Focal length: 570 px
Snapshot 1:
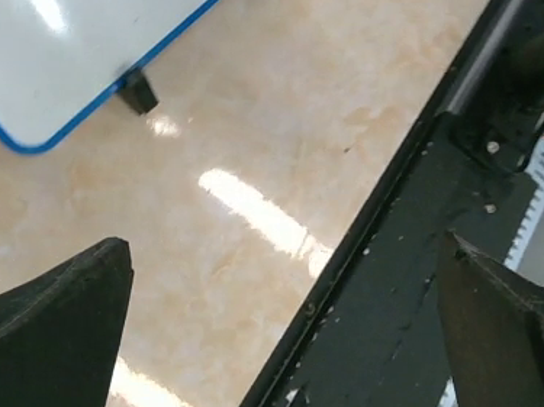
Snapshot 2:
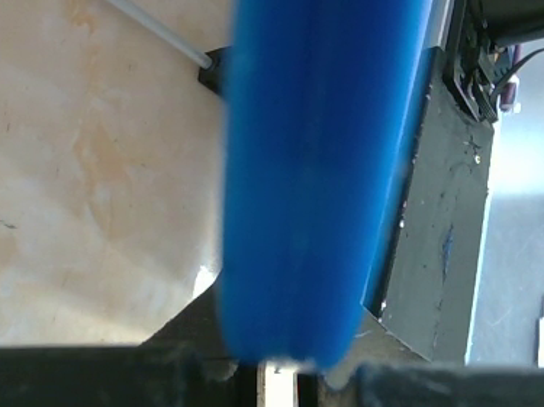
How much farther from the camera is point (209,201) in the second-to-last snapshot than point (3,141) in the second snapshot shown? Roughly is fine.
9 inches.
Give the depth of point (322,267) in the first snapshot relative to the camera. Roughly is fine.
17 inches.
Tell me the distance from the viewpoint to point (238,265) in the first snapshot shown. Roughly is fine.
16 inches.
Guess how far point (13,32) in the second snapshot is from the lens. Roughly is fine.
6 inches.
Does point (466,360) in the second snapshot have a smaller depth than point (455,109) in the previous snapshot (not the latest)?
Yes.
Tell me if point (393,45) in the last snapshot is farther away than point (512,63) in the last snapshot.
No.
